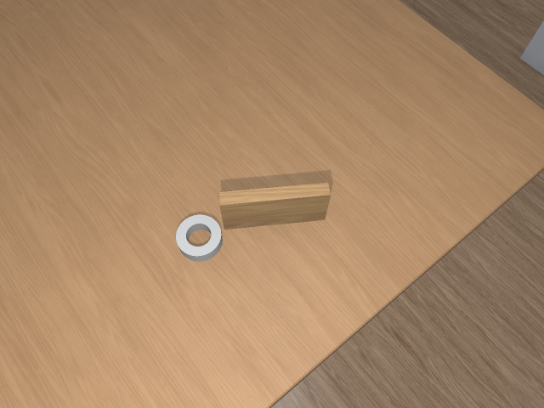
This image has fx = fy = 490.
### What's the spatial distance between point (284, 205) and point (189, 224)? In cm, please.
12.6 centimeters.

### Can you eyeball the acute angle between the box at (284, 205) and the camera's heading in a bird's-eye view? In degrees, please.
83°.

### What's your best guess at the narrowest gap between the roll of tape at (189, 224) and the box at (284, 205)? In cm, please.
0.6 centimeters.

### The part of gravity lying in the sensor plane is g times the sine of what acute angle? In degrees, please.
27°.

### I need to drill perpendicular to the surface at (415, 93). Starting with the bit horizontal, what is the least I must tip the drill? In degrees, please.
90°.

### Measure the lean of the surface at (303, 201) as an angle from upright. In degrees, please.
1°.

